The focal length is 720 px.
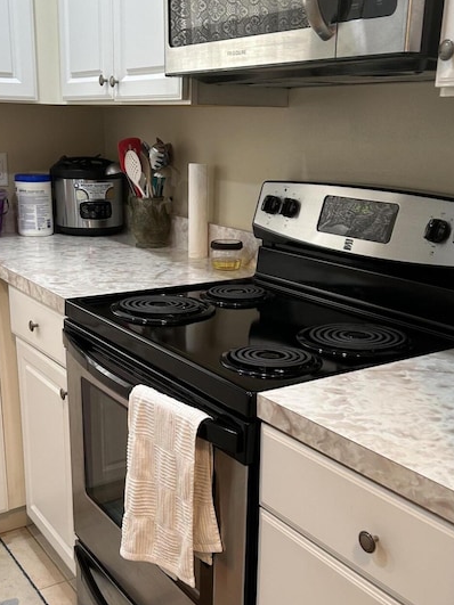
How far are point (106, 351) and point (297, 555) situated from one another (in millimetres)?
634

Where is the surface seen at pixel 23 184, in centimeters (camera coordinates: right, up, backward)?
(-72, 42, -257)

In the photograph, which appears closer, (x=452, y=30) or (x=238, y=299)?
(x=452, y=30)

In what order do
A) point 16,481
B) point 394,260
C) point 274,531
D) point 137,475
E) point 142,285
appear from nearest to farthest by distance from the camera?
point 274,531 < point 137,475 < point 394,260 < point 142,285 < point 16,481

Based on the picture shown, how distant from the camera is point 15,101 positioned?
2.41 metres

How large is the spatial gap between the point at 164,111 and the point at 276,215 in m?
0.84

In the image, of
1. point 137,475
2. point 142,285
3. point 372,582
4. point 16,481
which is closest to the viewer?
point 372,582

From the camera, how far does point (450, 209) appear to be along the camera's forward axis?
146 cm

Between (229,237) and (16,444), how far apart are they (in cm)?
94

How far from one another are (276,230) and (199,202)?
42 cm

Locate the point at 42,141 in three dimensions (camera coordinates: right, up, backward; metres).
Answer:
(-0.71, 0.61, -2.79)

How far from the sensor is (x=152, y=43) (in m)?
1.90

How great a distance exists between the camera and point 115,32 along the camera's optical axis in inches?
81.0

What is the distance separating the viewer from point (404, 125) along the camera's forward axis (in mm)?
1626

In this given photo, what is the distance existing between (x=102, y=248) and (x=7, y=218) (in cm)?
55

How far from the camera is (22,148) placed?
9.03ft

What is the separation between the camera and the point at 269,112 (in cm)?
202

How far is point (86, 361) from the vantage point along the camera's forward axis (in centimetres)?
159

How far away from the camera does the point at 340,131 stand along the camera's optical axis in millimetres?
1801

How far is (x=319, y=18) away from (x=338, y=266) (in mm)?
591

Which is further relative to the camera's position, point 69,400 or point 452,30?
point 69,400

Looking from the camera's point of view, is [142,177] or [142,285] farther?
[142,177]

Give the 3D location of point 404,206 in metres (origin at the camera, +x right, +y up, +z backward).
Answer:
(0.37, 0.20, -1.55)
